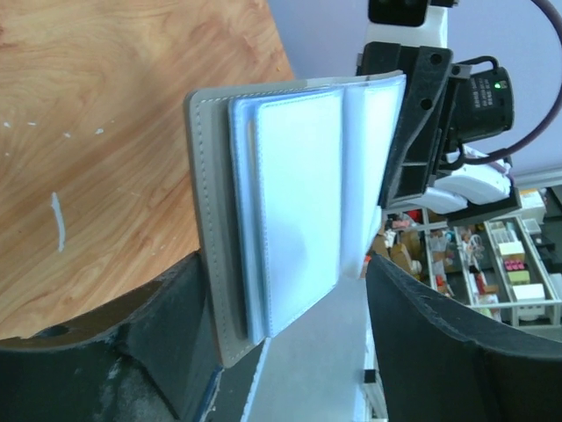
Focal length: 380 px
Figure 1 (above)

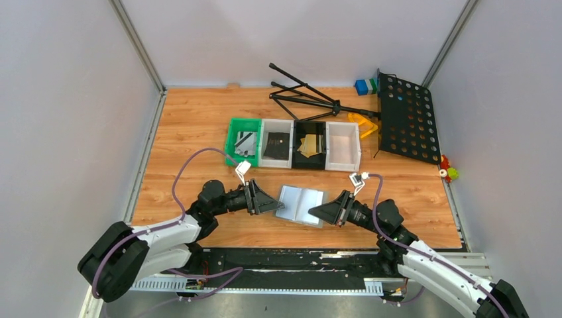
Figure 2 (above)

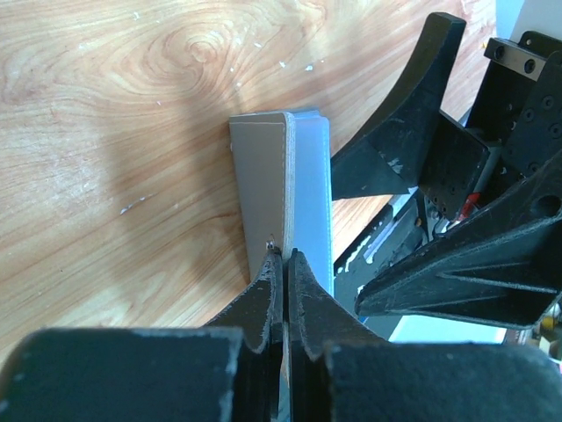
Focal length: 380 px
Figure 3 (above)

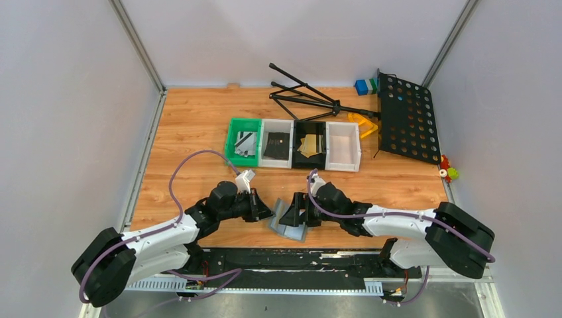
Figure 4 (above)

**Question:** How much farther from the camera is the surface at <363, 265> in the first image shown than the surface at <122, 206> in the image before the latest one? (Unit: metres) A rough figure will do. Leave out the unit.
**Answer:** 0.04

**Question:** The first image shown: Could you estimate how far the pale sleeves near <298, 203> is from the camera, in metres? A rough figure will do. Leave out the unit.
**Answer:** 0.15

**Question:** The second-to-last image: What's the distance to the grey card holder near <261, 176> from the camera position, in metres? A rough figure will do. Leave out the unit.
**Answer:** 0.18

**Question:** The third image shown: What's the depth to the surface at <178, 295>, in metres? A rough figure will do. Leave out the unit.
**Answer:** 0.19

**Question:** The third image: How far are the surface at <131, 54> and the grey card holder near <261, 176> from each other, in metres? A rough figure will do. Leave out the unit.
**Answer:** 0.07

